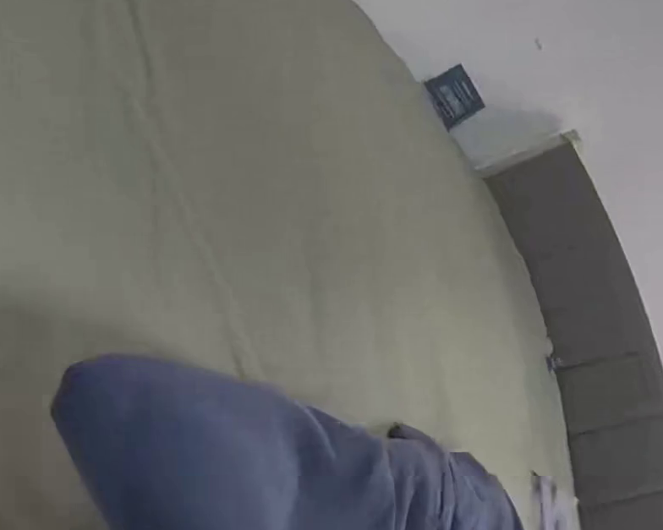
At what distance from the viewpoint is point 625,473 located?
885 mm

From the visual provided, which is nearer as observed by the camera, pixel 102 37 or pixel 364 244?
pixel 102 37

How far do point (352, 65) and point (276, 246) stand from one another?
42.6cm

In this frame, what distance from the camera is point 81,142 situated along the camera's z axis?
170 millimetres

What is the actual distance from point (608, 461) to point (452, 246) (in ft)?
2.253

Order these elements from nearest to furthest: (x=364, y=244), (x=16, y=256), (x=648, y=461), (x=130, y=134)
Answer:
1. (x=16, y=256)
2. (x=130, y=134)
3. (x=364, y=244)
4. (x=648, y=461)

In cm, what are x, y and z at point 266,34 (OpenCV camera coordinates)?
(-4.8, -20.6, 39.8)

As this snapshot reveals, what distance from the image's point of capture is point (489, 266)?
0.872 m

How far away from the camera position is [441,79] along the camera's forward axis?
4.054 feet

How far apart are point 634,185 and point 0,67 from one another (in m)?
1.972

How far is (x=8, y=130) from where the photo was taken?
142 millimetres

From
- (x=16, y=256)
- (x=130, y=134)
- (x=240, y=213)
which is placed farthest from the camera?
(x=240, y=213)

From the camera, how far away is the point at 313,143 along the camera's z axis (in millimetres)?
376

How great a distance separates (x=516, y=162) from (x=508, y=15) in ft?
1.525

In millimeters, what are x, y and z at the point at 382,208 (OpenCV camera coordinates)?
(49, -54, 458)

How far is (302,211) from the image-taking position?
311 millimetres

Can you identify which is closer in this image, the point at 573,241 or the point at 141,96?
the point at 141,96

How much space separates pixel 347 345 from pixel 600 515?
950 mm

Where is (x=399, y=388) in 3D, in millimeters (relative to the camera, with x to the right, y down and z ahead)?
(51, 88, 343)

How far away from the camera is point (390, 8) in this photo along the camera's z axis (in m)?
1.046

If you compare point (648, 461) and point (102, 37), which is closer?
point (102, 37)

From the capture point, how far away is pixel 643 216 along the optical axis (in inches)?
70.54

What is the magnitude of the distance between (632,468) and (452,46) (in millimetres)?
1062
